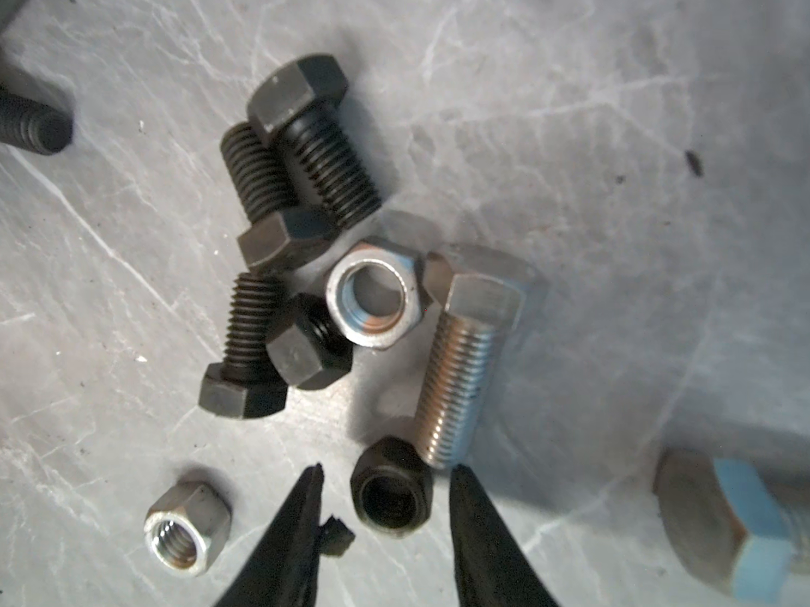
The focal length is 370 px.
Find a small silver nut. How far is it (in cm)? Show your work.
Location: (189, 516)
Endpoints: (159, 498), (217, 556)
Span in pixels = √((217 − 159)² + (556 − 498)²) = 82 px
True span ≈ 2.6 cm
Depth = focal length × true span ÷ span in pixels = 370 × 2.6 ÷ 82 = 11.7 cm
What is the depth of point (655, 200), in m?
0.083
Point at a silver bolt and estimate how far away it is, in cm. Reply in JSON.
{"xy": [483, 284], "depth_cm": 7.1}
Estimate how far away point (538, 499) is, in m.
0.101
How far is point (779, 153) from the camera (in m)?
0.077
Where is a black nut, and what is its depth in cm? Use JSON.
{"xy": [393, 475], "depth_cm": 9.6}
